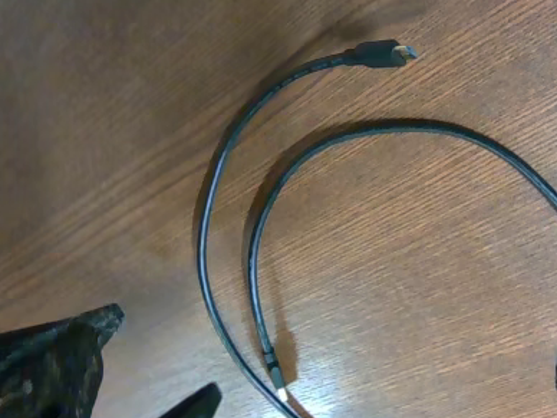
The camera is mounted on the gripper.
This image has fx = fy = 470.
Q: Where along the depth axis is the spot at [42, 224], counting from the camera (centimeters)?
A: About 37.3 cm
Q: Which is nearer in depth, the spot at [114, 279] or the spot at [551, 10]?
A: The spot at [551, 10]
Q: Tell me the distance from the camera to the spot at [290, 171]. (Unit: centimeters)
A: About 27.3 cm
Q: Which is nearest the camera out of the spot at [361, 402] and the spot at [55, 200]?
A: The spot at [361, 402]
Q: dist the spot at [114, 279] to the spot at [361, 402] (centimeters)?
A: About 19.8 cm
